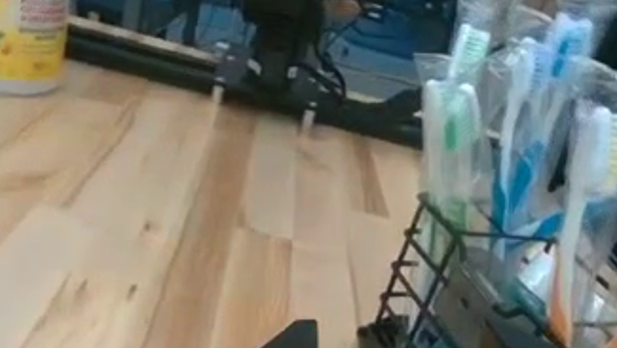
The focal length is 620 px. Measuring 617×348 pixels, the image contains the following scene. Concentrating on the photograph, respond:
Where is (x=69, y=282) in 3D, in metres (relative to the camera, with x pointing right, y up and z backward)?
(-0.136, -0.062, -0.355)

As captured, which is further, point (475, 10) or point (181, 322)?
point (181, 322)

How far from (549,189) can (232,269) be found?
0.22 meters

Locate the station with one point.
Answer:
[555, 272]

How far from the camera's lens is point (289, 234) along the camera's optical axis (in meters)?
0.47

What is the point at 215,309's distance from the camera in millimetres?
368

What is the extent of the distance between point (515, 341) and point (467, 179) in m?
0.20

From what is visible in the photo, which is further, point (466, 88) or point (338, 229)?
point (338, 229)

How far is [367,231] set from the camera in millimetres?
515

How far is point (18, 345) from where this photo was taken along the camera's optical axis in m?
0.30

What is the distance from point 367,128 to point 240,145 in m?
0.20

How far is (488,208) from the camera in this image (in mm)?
292

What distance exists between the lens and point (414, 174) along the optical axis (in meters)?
0.67

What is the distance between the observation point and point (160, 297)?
365 mm

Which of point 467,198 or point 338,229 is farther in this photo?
point 338,229

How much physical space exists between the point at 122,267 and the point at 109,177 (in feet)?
0.40

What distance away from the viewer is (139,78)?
71.4cm

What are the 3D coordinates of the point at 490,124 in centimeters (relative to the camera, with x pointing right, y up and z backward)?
(8.4, 2.2, -28.0)
